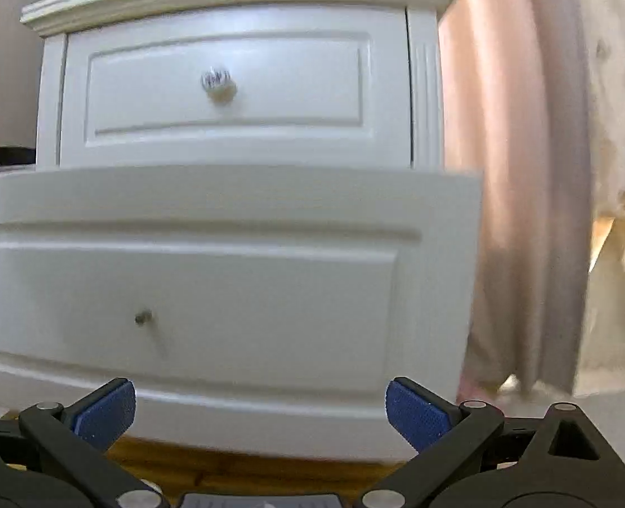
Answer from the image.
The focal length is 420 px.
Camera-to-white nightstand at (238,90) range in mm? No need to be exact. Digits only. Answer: 400
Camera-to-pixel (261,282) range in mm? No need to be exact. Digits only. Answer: 232
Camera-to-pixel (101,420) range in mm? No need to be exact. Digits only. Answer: 92
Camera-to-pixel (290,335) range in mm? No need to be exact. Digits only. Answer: 236
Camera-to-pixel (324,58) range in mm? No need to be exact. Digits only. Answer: 395
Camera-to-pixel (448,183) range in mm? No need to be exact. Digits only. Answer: 223
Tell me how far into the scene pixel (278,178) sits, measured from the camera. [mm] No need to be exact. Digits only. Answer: 224
